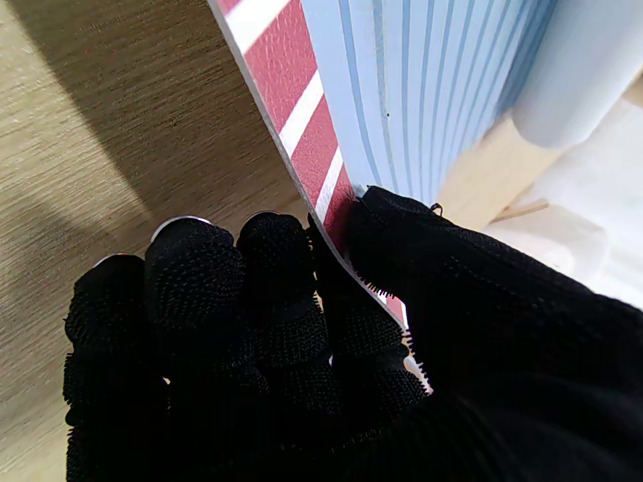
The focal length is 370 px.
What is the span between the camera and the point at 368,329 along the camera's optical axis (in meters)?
0.10

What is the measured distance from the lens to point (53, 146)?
0.252 ft

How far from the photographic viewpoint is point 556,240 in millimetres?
590

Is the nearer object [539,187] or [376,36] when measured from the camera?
[376,36]

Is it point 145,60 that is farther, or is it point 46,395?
point 46,395

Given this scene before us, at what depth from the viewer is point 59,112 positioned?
0.240ft

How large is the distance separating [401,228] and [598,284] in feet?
2.03

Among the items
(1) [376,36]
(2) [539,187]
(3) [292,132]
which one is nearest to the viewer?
(3) [292,132]

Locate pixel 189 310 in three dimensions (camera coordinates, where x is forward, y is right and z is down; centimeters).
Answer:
(7.2, -2.6, 1.4)

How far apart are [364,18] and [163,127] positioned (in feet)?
0.20

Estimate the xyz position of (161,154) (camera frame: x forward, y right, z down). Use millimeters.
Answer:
(95, -41, -22)

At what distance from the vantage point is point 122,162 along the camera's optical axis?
0.09 m

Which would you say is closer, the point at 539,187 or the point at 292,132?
the point at 292,132

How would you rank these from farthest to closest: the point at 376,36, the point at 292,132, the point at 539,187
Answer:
the point at 539,187 > the point at 376,36 > the point at 292,132

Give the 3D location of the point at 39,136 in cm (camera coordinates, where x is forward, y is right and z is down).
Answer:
(7.4, -5.6, -2.1)

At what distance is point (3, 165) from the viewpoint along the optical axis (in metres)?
0.07

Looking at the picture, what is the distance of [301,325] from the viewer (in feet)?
0.30

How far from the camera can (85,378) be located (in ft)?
0.28

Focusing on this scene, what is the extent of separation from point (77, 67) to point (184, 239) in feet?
0.12

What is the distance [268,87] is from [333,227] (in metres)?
0.04

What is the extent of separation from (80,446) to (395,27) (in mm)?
140

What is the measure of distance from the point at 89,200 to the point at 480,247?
0.09 metres

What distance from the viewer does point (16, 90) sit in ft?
0.22
